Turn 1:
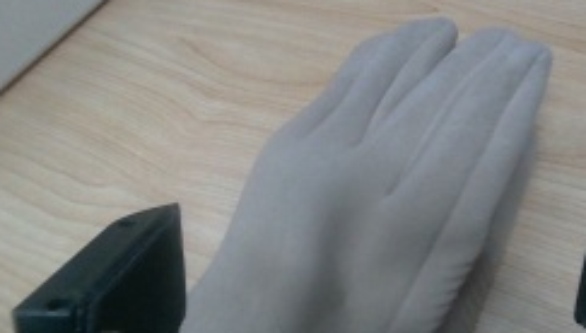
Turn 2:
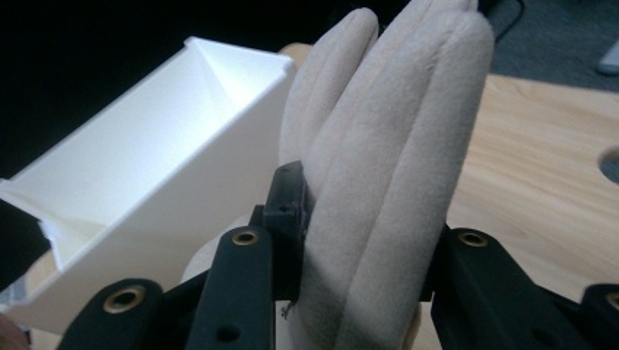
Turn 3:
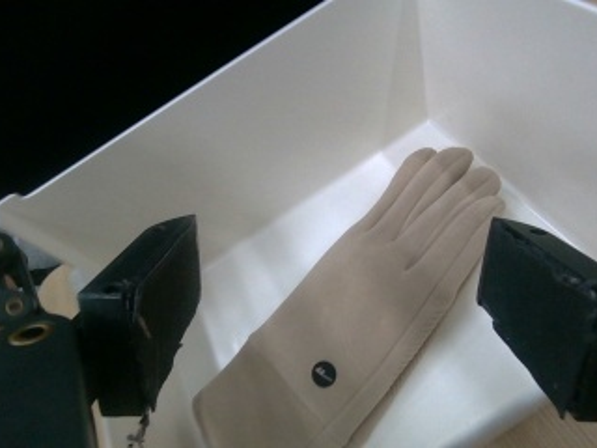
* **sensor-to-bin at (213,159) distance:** 266 mm
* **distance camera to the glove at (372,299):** 243 mm
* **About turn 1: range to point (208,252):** 203 mm
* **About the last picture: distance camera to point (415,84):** 301 mm
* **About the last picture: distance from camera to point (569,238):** 256 mm
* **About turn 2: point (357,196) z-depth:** 70 mm
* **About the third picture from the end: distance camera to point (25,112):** 283 mm
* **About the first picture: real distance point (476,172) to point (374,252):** 45 mm
